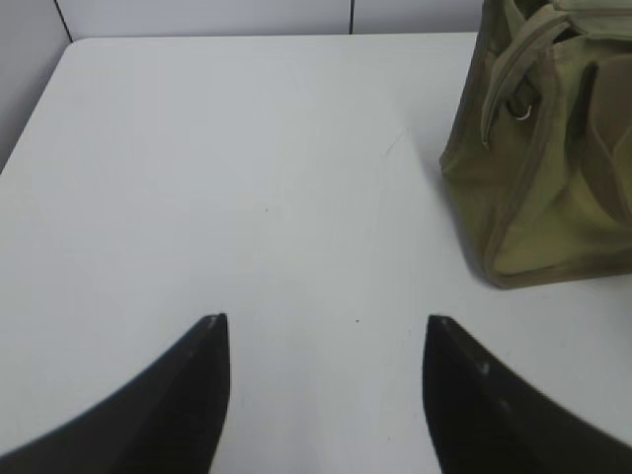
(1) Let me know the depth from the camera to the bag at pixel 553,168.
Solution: 13.2 inches.
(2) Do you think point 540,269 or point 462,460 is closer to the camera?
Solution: Point 462,460.
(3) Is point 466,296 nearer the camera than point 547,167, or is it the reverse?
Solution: Point 547,167.
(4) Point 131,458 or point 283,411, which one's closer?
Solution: Point 131,458.
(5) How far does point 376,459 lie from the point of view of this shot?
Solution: 12.7 inches.
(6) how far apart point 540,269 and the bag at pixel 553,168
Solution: 4.0 inches.
